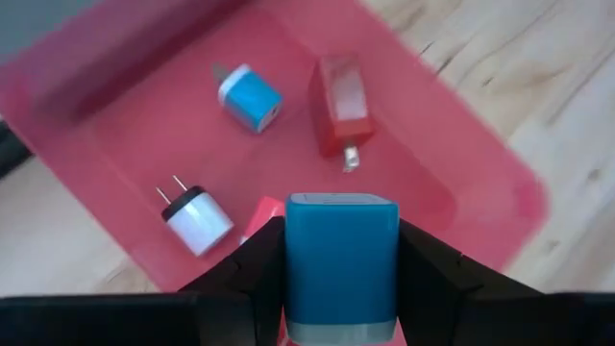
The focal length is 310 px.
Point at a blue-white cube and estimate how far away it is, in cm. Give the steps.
Pixel: (248, 96)
Edges: (228, 110), (258, 75)
Span in pixels = √((258 − 228)² + (110 − 75)²) = 46 px
Physical span ≈ 3.0 cm
Depth = focal length × physical span ÷ span in pixels = 310 × 3.0 ÷ 46 = 20.2 cm
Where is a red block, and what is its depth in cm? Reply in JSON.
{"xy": [342, 114], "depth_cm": 18.8}
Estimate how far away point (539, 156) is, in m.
0.26
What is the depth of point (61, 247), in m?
0.20
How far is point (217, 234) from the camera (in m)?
0.18
